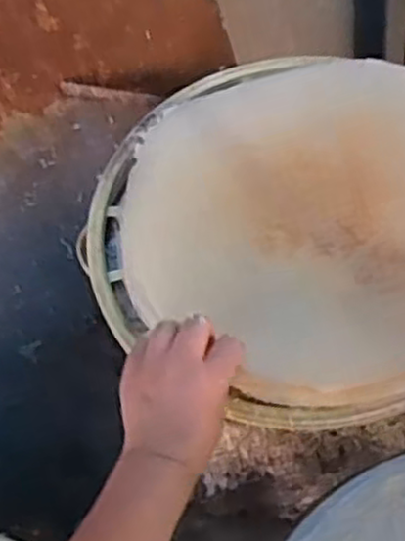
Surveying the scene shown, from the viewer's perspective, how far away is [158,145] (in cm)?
70.7

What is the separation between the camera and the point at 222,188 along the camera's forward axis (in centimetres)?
67.4

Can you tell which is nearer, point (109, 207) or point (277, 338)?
point (277, 338)

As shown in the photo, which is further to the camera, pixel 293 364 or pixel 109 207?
pixel 109 207

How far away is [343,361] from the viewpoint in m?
0.575

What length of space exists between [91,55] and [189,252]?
0.311 meters

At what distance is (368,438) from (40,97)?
518mm

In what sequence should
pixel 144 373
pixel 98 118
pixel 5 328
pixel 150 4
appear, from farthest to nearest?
pixel 5 328
pixel 98 118
pixel 150 4
pixel 144 373

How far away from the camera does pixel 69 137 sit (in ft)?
2.899

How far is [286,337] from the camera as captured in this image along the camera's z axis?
0.587m

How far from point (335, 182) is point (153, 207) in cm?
17.2

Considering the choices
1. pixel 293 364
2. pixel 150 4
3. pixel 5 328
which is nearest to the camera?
pixel 293 364

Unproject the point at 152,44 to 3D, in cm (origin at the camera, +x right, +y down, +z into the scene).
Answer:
(-5.5, -25.8, 83.2)

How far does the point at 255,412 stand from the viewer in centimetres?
58.0

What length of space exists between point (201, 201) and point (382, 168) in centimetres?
17.4

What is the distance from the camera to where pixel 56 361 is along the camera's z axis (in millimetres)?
1084

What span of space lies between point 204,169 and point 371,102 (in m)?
0.184

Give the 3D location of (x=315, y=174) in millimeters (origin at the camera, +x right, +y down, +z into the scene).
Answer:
(109, -92, 675)

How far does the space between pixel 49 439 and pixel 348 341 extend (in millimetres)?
688

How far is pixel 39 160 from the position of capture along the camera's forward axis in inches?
34.62

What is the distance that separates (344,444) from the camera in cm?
65.3

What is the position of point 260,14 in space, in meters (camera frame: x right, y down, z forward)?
(0.091, -0.395, 1.100)
